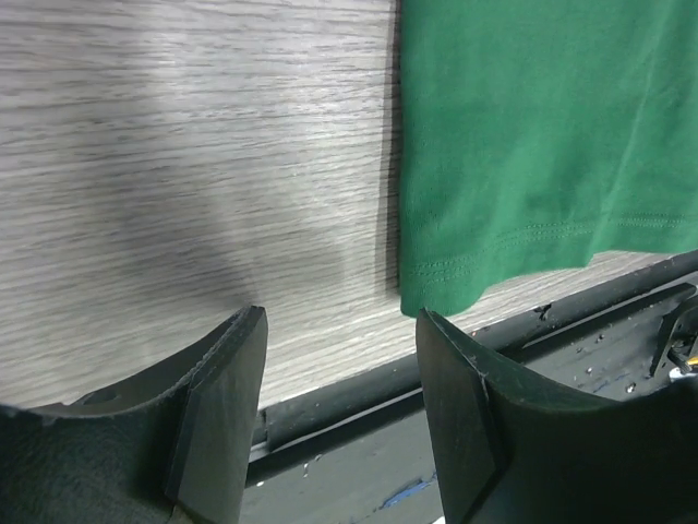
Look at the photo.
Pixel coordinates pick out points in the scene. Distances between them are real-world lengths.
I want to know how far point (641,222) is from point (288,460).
23.2 centimeters
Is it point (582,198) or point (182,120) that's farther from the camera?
point (582,198)
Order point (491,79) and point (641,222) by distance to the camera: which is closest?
point (491,79)
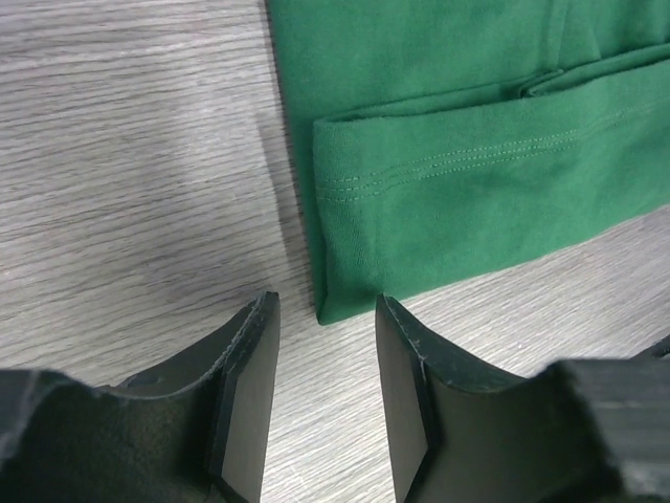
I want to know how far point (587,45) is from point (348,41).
11.7 centimeters
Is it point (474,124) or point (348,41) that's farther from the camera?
point (474,124)
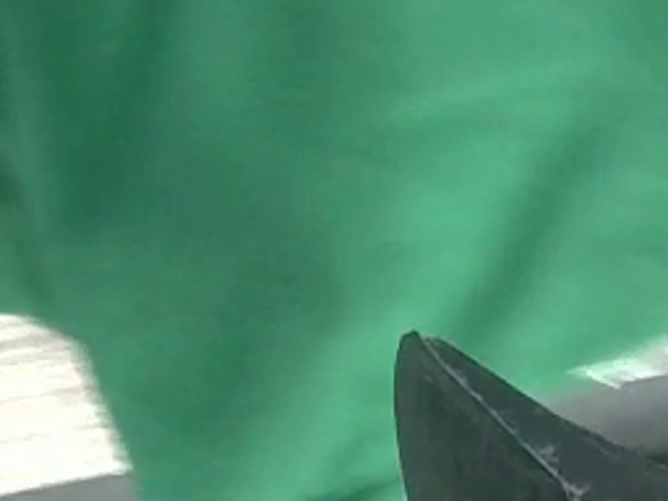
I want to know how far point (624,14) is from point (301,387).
8.4 centimeters
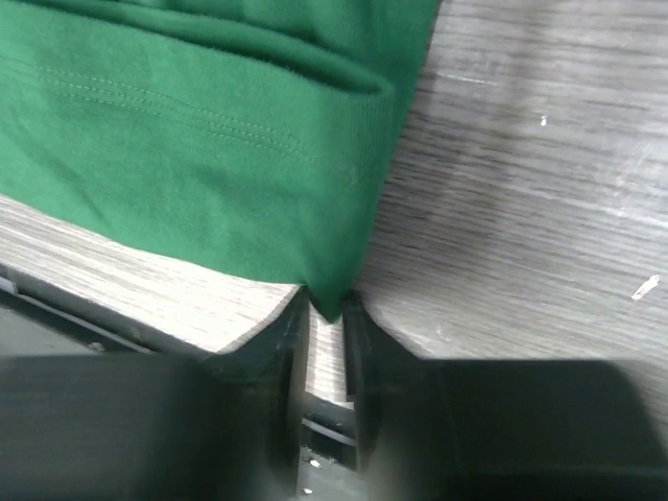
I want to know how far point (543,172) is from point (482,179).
1.5 centimeters
